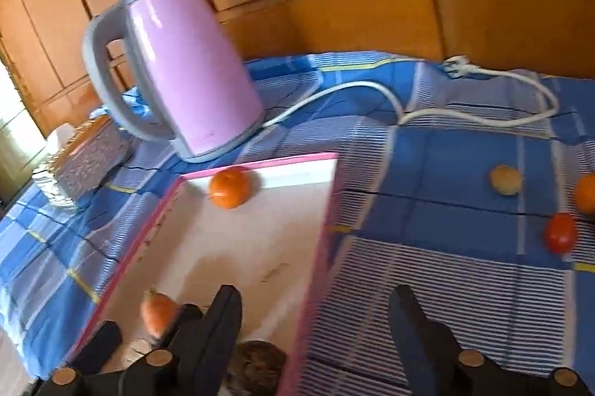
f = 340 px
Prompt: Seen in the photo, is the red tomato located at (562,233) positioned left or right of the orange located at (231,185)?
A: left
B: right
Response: B

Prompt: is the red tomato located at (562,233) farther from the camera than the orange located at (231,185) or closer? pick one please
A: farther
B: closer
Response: B

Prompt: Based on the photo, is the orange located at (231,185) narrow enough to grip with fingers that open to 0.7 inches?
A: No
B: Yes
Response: A

